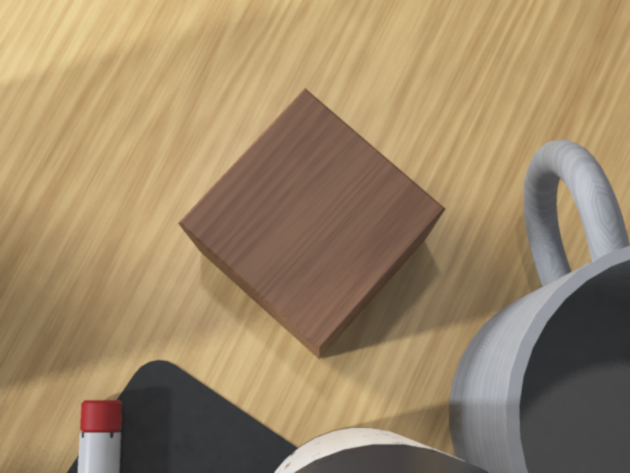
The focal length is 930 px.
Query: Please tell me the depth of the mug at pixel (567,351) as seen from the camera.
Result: ~303mm
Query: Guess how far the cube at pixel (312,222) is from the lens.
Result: ~261mm
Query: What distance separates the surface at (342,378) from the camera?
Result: ~306mm
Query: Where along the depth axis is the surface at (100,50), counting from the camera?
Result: ~326mm
